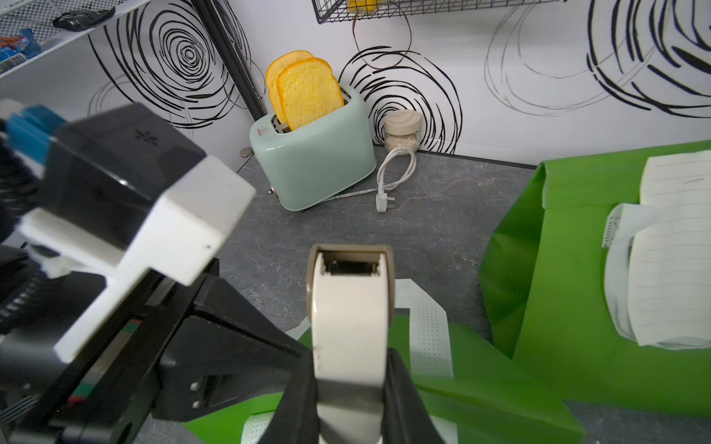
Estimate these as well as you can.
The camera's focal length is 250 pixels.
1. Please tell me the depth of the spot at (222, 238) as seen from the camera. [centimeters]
approx. 7.5 cm
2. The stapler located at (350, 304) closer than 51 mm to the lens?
nope
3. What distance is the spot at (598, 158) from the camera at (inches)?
approx. 7.1 in
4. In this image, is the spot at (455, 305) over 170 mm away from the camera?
yep
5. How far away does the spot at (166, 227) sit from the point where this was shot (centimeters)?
approx. 7.0 cm
